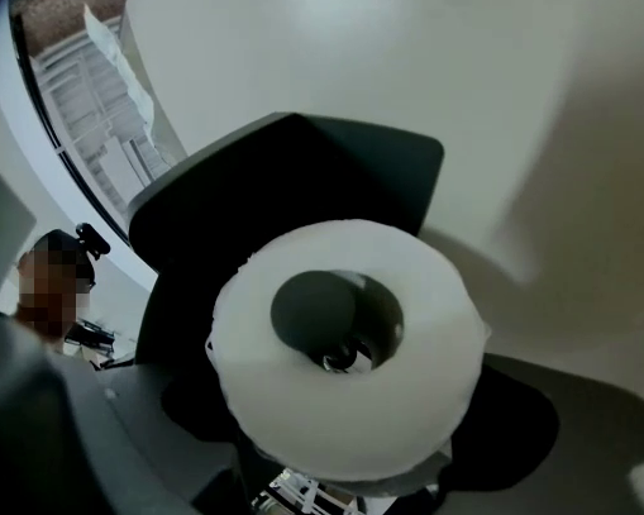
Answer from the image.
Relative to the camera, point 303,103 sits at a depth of 8.4 centimetres.
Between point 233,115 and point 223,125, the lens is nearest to point 233,115.
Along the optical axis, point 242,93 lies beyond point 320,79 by 3.6 centimetres.
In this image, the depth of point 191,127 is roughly 20.4 centimetres.
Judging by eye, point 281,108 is 9.5 centimetres from the camera.
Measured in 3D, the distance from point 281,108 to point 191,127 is 20.6 centimetres.
